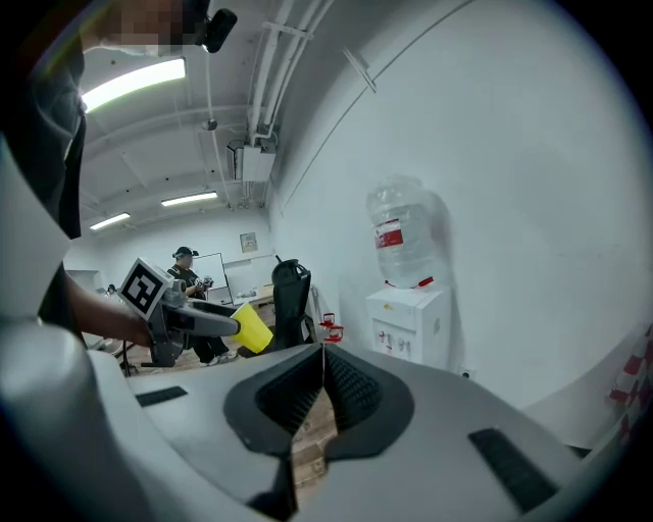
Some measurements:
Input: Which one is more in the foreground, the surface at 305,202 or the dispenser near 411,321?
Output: Going with the dispenser near 411,321.
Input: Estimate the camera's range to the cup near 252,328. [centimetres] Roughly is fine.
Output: The cup near 252,328 sits about 23 centimetres away.
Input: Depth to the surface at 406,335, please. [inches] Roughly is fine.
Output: I'd estimate 21 inches.
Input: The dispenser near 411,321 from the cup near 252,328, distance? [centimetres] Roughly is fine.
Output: I'd say 52 centimetres.
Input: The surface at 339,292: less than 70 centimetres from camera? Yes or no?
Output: no
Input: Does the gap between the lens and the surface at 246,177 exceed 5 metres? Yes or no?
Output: no
